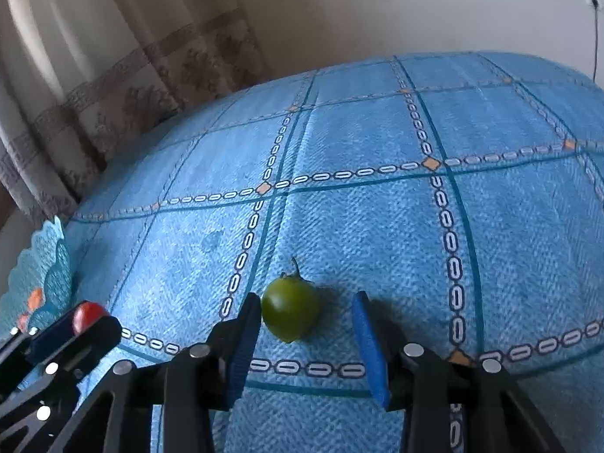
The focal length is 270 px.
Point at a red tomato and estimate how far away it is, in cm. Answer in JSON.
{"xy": [89, 312], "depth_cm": 10.5}
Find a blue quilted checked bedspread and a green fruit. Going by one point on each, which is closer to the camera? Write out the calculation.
Blue quilted checked bedspread: pixel (482, 192), depth ~ 13.9 cm
Green fruit: pixel (290, 308), depth ~ 11.4 cm
Comparison: 11.4 < 13.9
Closer to the camera: green fruit
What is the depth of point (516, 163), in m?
0.139
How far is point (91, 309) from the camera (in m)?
0.107
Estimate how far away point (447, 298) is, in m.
0.113
